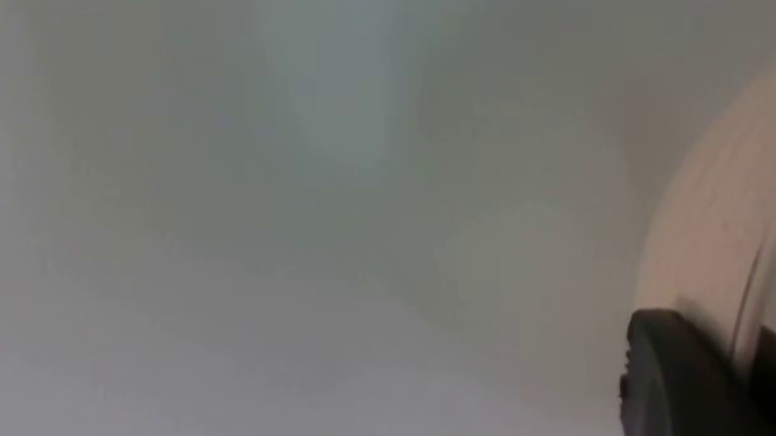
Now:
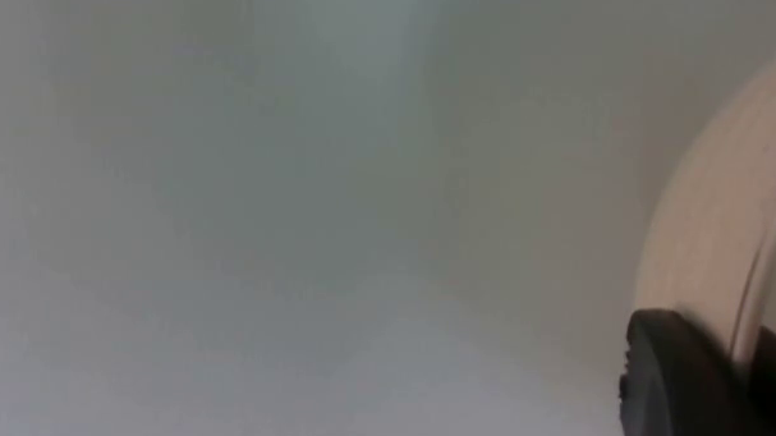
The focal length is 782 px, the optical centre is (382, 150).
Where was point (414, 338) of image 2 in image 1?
[402, 387]
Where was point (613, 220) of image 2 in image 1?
[577, 238]
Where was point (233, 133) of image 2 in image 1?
[191, 218]
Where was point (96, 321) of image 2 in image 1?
[88, 423]
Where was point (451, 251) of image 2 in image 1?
[424, 295]
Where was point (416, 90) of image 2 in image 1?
[362, 145]
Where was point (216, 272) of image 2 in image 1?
[197, 356]
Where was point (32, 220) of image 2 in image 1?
[11, 336]
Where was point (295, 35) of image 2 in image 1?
[236, 113]
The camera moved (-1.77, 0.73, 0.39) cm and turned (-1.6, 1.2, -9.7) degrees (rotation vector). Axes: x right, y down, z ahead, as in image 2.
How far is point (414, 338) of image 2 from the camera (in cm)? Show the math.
In image 1: (402, 387)
Lens distortion: small
Corrected for the turn = (402, 387) rotated by (1.6, -1.2, 9.7) degrees = (348, 362)
Shift in x = 348 - 414 = -66 px
Pixels from centre = 348 - 382 = -34 px
Depth = (focal length × move right - pixels from centre × move ahead) / shift = (782 × (-1.77) - (-34) × 0.39) / (-66) = (-1384.14 - (-13.26)) / (-66) = -1370.88 / (-66) = 20.8 cm
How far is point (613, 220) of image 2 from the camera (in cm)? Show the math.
In image 1: (577, 238)
Lens distortion: small
Corrected for the turn = (577, 238) rotated by (1.6, -1.2, 9.7) degrees = (544, 246)
Shift in x = 544 - 613 = -69 px
Pixels from centre = 544 - 382 = 162 px
Depth = (focal length × move right - pixels from centre × move ahead) / shift = (782 × (-1.77) - 162 × 0.39) / (-69) = (-1384.14 - 63.18) / (-69) = -1447.32 / (-69) = 21.0 cm
